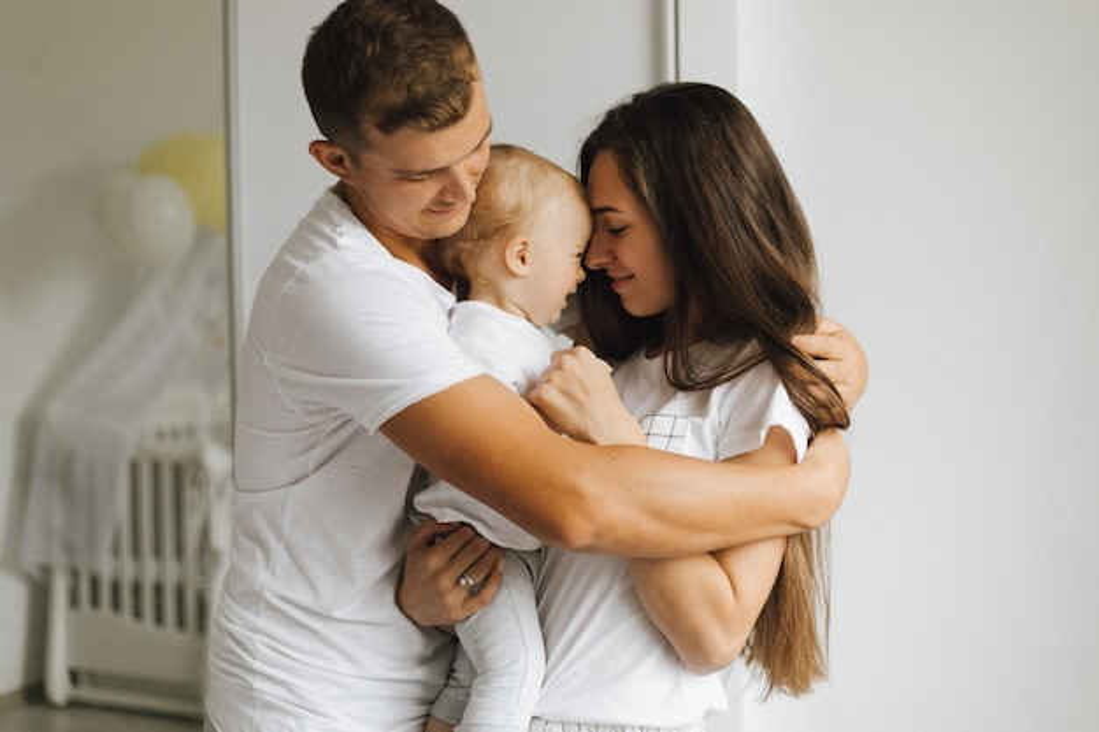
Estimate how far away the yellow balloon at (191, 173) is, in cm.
276.0
